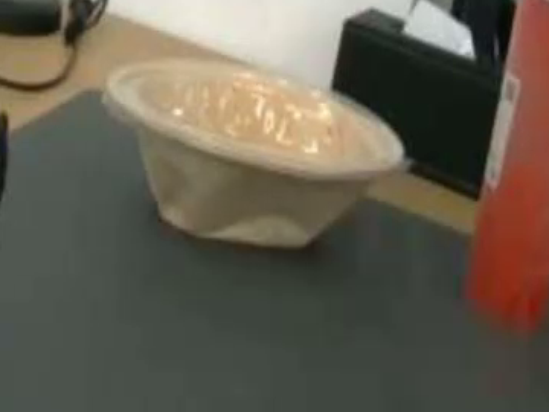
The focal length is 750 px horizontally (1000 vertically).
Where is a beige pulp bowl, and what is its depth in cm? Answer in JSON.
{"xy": [256, 159], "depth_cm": 45.6}
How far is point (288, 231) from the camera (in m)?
0.51
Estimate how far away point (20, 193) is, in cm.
51.6
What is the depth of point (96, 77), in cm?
75.0
